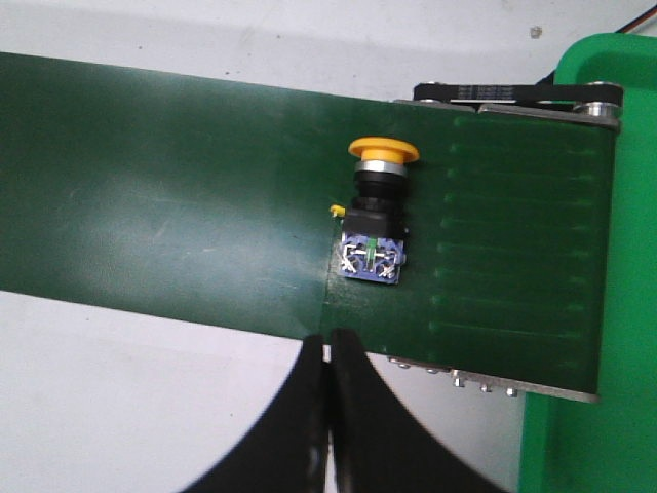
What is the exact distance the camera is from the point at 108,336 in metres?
0.350

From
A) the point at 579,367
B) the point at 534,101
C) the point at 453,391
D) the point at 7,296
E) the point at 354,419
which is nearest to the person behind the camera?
the point at 354,419

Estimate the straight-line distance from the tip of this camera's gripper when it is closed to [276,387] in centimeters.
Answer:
23.5

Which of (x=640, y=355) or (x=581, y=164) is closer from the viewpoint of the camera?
(x=581, y=164)

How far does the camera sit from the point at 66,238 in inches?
11.64

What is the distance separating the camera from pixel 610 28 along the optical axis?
0.366 metres

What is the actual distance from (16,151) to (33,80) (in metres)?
0.045

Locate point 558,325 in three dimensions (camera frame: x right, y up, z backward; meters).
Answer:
(0.123, -0.049, -0.276)

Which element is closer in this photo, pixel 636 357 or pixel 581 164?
pixel 581 164

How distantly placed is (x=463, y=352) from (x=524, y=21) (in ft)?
0.819

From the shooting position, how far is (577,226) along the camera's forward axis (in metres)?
0.284

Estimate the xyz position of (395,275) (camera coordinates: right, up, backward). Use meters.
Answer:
(0.035, -0.022, -0.278)

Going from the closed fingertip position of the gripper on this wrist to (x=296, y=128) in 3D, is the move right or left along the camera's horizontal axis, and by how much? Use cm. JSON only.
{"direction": "left", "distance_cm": 2.2}

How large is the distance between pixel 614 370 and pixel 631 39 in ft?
0.732

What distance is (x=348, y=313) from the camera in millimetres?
282

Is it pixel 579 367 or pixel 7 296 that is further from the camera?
pixel 7 296

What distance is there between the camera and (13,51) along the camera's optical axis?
0.394 m

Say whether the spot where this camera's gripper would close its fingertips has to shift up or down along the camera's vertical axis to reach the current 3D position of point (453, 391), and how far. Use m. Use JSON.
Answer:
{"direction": "down", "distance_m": 0.070}

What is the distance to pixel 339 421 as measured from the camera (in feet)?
0.299

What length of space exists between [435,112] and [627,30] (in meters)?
0.173

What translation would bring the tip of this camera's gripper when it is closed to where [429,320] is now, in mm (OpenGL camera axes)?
(53, -16, -163)

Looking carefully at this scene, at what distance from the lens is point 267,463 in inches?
2.63

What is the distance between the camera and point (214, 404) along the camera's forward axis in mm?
338

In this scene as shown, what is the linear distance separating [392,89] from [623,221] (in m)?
0.184

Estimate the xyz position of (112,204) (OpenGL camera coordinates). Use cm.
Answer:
(-13.0, 1.8, -29.8)

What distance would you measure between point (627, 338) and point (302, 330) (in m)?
0.215

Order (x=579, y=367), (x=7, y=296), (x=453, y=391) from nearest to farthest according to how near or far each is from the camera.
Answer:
1. (x=579, y=367)
2. (x=453, y=391)
3. (x=7, y=296)
